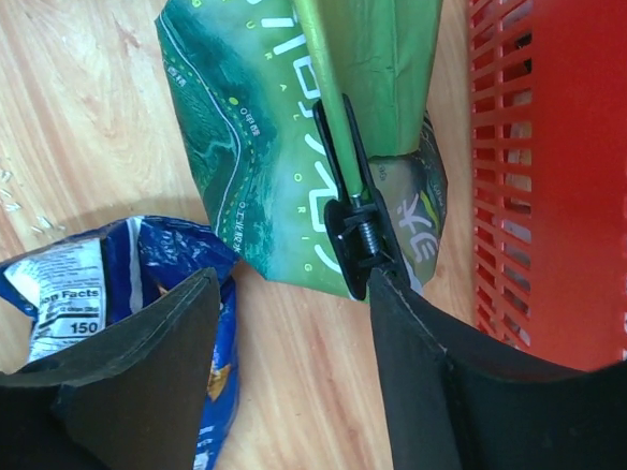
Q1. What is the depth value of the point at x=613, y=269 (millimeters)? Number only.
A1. 183

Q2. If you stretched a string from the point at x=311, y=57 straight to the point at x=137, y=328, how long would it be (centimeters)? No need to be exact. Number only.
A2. 11

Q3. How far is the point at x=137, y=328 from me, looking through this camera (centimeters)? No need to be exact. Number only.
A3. 9

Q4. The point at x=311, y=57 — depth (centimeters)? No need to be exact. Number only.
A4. 16

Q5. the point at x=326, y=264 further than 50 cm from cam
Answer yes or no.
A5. No.

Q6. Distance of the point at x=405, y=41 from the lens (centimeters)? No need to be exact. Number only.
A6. 19

